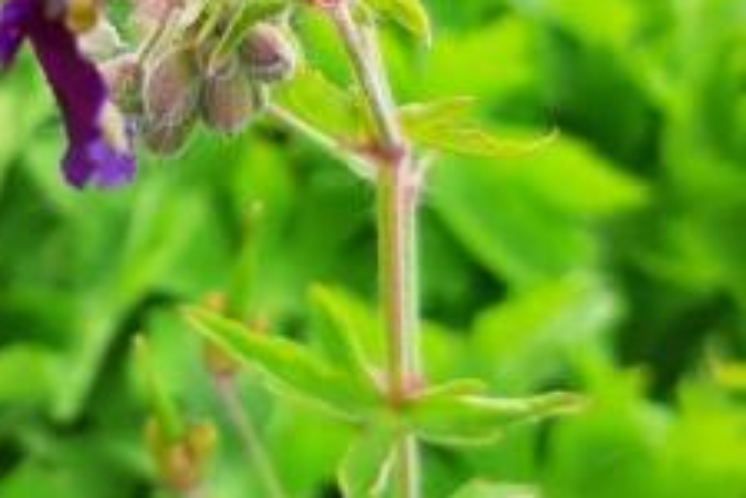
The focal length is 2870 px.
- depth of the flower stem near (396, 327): 192 millimetres.
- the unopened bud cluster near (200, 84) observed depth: 173 millimetres.
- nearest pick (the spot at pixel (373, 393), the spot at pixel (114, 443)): The spot at pixel (373, 393).
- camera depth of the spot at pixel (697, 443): 257 millimetres.
